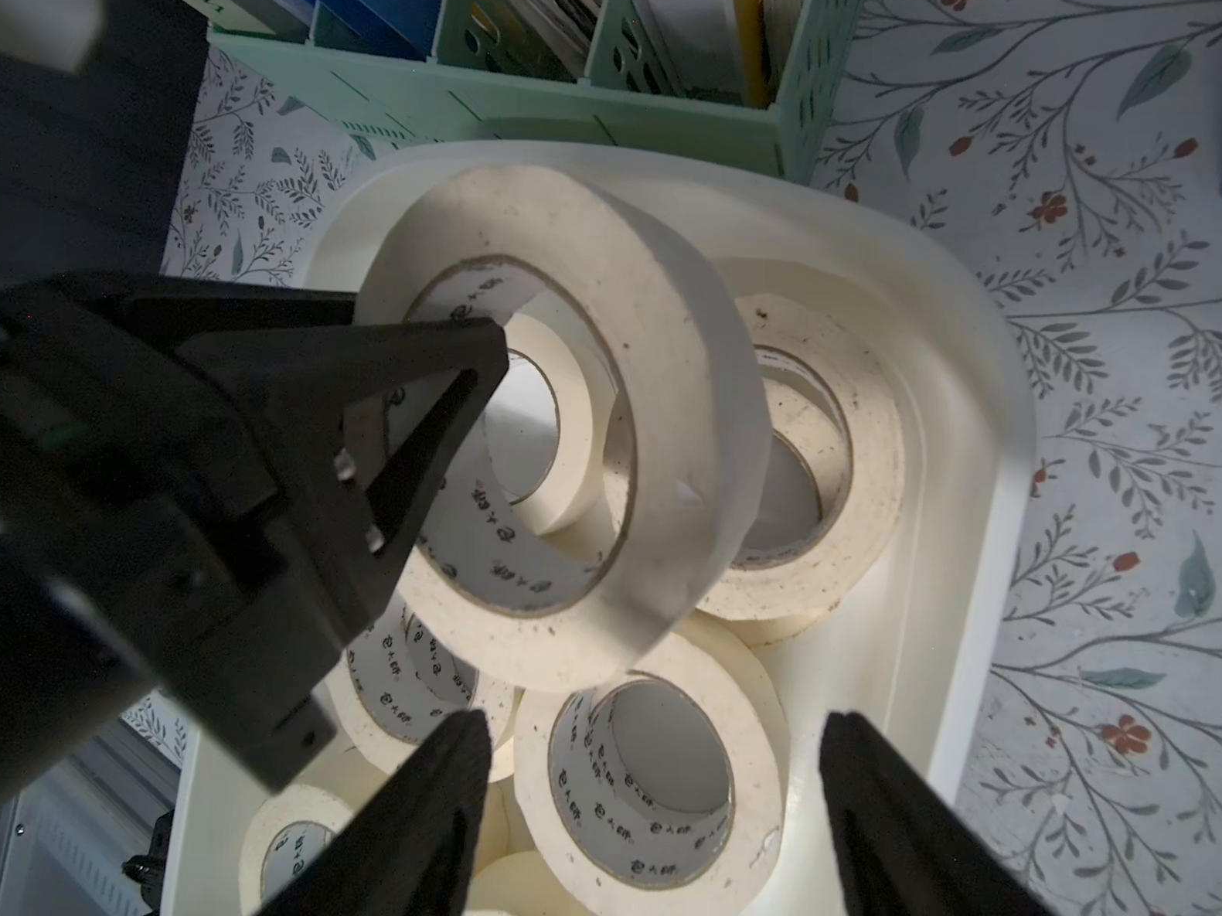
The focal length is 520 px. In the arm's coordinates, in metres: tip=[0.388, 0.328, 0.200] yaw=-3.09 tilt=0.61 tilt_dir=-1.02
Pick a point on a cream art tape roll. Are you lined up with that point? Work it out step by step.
Cream art tape roll: at (644, 853)
Where the gripper would land if lowered vertically: (767, 594)
Offset right in the picture ≈ -0.051 m
Offset up in the picture ≈ -0.102 m
Picture right, in the arm's axes = (cos(yaw), sin(yaw)) = (cos(-3.09), sin(-3.09)) = (-0.999, -0.052)
Picture up, in the arm's axes = (-sin(yaw), cos(yaw)) = (0.052, -0.999)
Move = offset right × picture right + offset up × picture up = -0.051 × (-0.999, -0.052) + (-0.102) × (0.052, -0.999) = (0.046, 0.105) m
New position = tip + move = (0.388, 0.328) + (0.046, 0.105) = (0.434, 0.433) m
Distance to move = √(0.046² + 0.105²) = 0.115 m
Lined up (within 0.02 m)? 0.115 ≥ 0.02, so no
